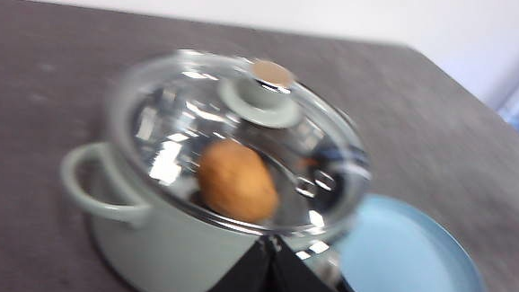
| true length of the lid at (153, 110) | 224mm |
| greater camera distance (the lid at (153, 110), the plate at (405, 269)) | The plate |
| the potato depth estimate | 371mm |
